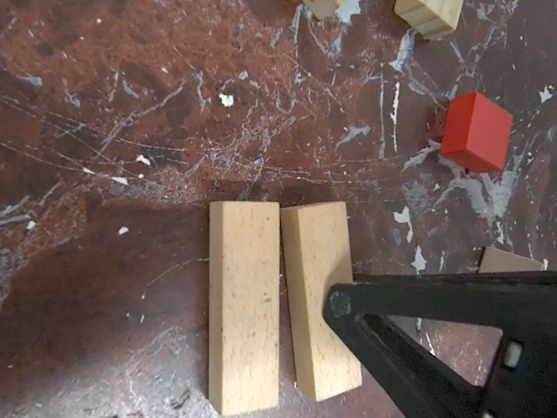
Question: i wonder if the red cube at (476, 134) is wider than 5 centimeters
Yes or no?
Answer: No

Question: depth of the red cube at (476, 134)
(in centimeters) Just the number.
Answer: 20.4

